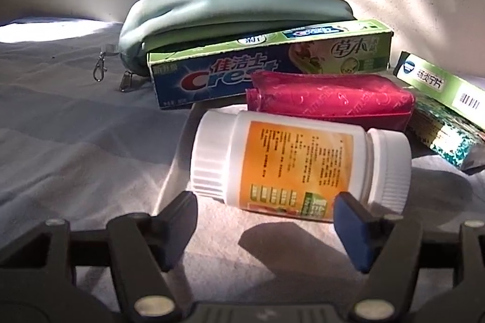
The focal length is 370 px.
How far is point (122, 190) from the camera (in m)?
0.196
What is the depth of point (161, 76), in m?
0.266
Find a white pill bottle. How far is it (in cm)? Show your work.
Location: (274, 164)
Edge pixels: (192, 153), (409, 183)
Apparent span = √((409 − 192)² + (183 − 153)²) = 219 px
True span ≈ 10.5 cm
Depth = focal length × true span ÷ apparent span = 370 × 10.5 ÷ 219 = 17.7 cm
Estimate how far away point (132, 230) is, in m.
0.091
